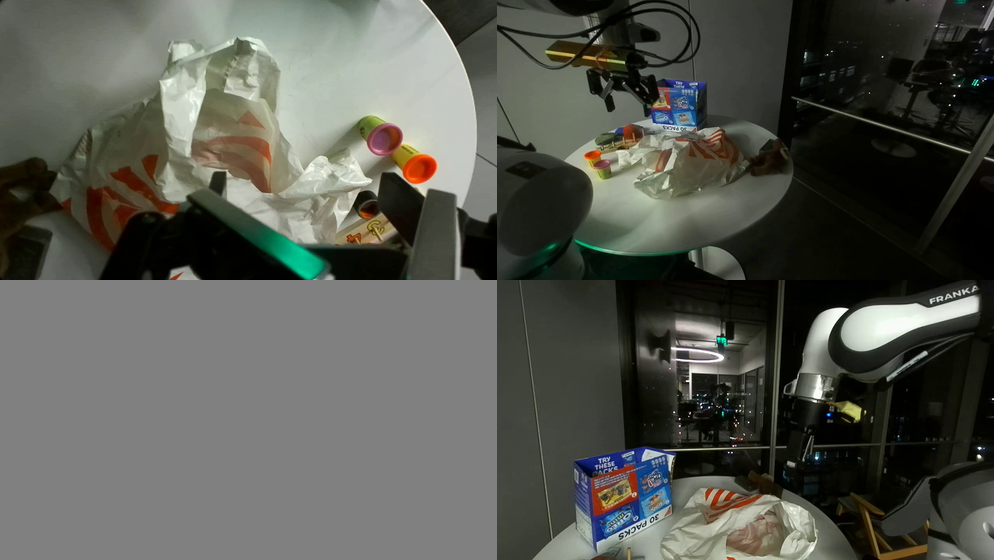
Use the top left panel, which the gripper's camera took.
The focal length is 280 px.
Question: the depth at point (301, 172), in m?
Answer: 0.443 m

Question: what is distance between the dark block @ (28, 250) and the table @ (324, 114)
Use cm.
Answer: 55.7 cm

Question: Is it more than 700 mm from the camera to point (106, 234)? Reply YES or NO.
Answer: NO

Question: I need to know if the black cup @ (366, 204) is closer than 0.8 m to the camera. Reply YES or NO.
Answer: YES

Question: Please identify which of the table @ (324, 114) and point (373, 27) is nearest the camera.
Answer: point (373, 27)

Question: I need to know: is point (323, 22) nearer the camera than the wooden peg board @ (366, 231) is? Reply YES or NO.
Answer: YES

